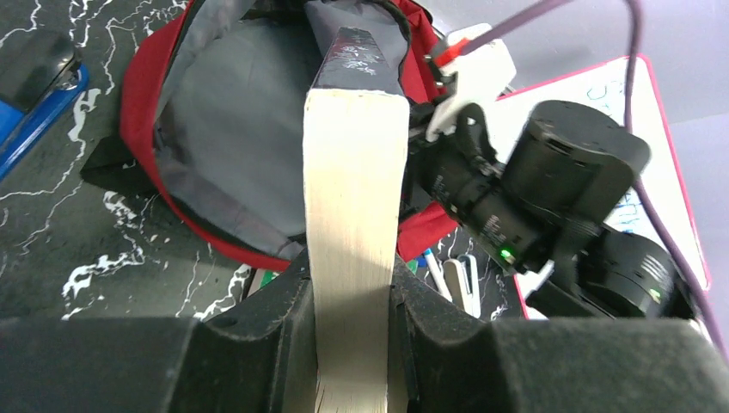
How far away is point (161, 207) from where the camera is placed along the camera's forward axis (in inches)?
13.91

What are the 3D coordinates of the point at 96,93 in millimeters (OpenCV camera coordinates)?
(-234, -105, 329)

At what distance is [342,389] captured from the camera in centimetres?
11.8

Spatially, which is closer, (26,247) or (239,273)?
(26,247)

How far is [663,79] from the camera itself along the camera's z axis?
2.214 feet

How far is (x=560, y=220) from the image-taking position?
23.1cm

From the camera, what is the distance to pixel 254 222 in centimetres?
32.7

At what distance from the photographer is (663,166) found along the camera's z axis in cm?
59.9

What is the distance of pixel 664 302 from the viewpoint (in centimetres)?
22.1

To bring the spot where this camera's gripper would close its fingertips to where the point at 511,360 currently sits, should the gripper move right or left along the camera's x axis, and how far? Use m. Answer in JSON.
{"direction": "right", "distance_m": 0.016}

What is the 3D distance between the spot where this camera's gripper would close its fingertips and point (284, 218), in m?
0.25

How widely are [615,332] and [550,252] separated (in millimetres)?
247

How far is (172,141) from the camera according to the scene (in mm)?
347

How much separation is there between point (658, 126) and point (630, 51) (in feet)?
0.44

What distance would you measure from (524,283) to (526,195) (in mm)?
468

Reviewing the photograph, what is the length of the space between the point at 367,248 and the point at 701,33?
0.77 metres

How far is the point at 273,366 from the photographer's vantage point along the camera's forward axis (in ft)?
0.19

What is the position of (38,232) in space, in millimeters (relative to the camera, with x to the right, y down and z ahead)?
(-259, 18, 297)

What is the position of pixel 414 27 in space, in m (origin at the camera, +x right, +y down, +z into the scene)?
(0.077, -0.246, 0.497)

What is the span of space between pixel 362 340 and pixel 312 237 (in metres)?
0.04

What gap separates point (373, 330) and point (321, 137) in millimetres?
59

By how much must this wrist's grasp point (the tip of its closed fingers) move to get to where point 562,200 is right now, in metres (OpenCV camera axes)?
(0.127, -0.023, 0.076)

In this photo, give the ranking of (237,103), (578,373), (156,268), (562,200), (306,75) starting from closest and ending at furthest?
(578,373)
(562,200)
(156,268)
(237,103)
(306,75)

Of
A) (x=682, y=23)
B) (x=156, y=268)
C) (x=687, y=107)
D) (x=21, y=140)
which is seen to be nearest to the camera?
(x=21, y=140)

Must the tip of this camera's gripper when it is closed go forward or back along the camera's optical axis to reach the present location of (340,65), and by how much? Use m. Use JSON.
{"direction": "back", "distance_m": 0.038}

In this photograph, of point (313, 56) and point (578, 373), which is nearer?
point (578, 373)

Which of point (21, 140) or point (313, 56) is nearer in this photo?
point (21, 140)
